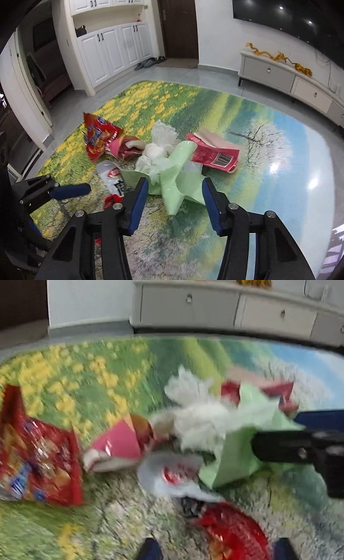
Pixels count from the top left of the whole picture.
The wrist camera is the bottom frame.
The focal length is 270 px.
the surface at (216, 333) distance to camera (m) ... 1.81
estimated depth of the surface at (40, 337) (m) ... 1.79
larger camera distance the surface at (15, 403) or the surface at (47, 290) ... surface at (47, 290)
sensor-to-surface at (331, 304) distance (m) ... 1.83
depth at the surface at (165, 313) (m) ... 1.52
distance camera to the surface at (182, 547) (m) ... 0.13
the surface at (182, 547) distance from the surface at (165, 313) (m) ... 1.56
